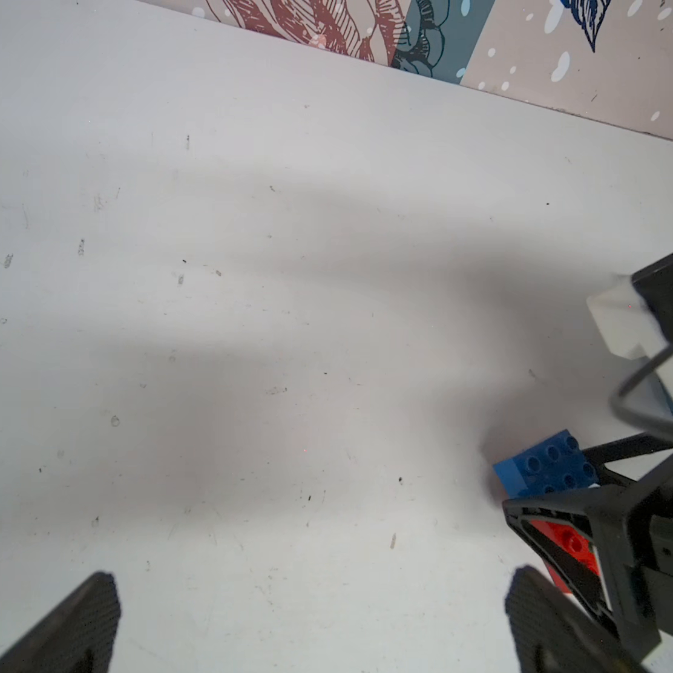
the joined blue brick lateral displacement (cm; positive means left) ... -14.3
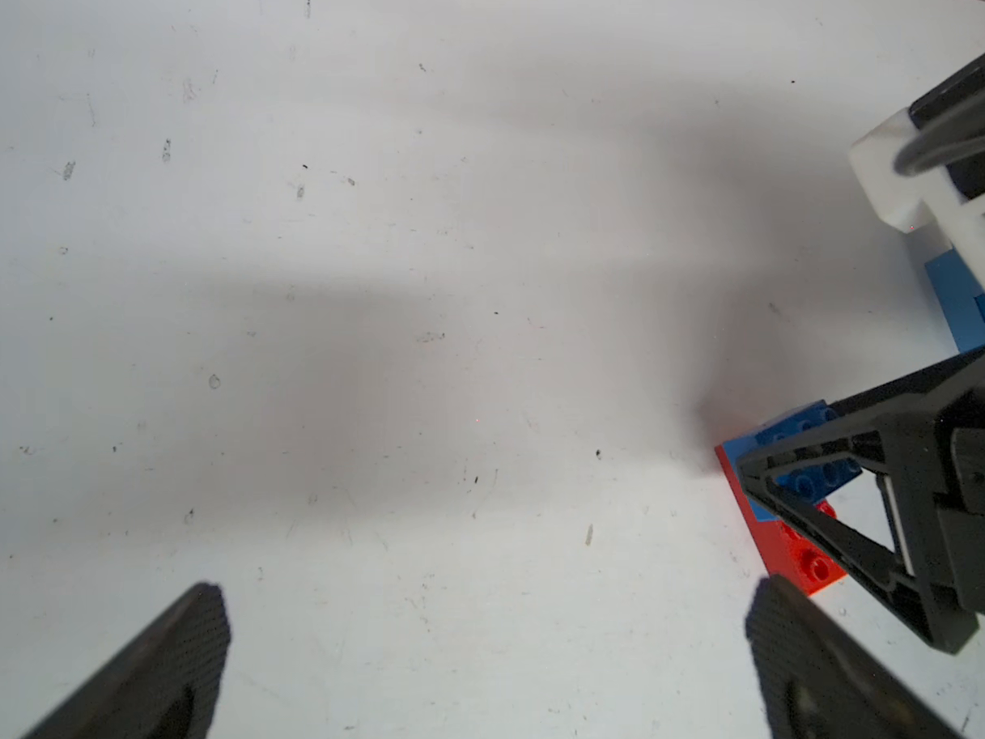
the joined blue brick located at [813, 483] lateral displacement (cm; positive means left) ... -13.5
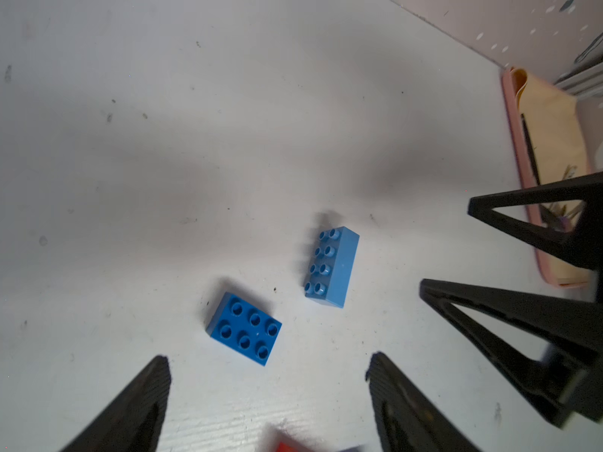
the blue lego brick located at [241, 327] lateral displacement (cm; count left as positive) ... +1.8
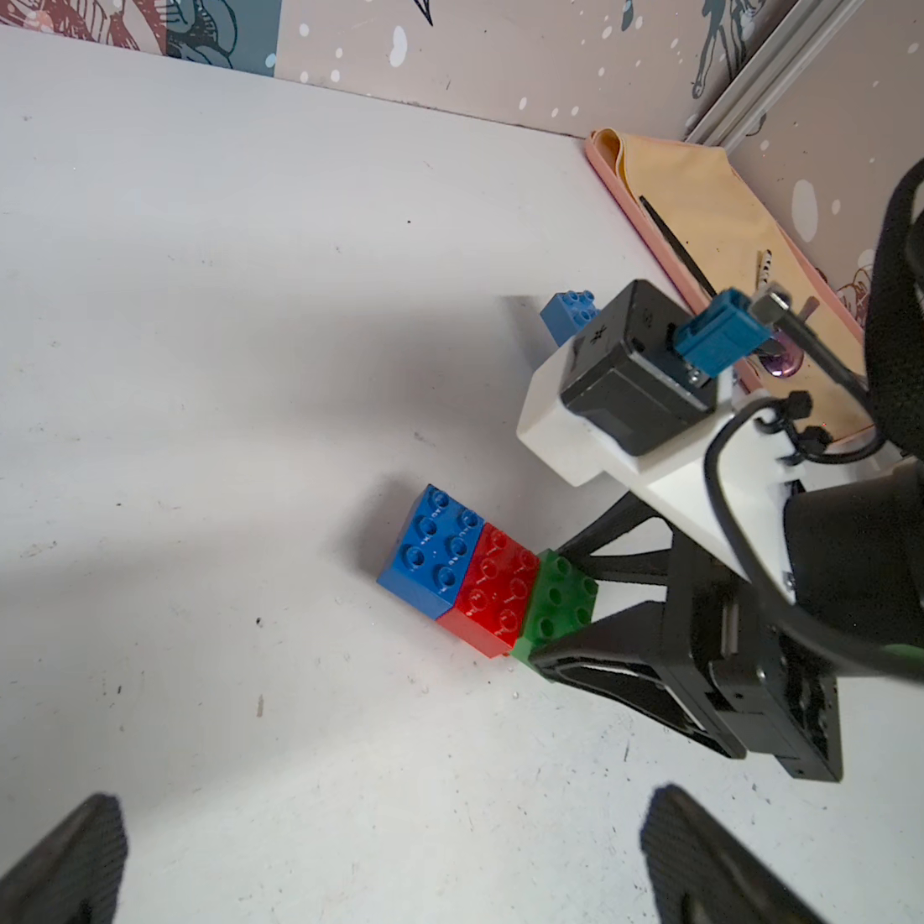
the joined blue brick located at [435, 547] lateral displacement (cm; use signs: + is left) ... -2.6
